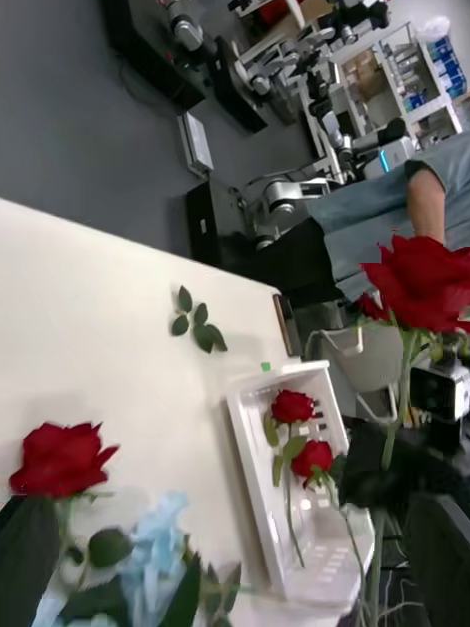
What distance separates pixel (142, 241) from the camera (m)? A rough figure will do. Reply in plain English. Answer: Roughly 1.9 m from the viewpoint.
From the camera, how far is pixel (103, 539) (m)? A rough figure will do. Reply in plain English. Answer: 0.4 m, roughly.
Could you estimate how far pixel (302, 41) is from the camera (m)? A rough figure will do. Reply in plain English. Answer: Looks like 3.3 m.
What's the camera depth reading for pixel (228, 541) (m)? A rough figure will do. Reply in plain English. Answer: About 0.6 m.
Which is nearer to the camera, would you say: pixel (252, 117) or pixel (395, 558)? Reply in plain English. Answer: Pixel (395, 558), by the look of it.
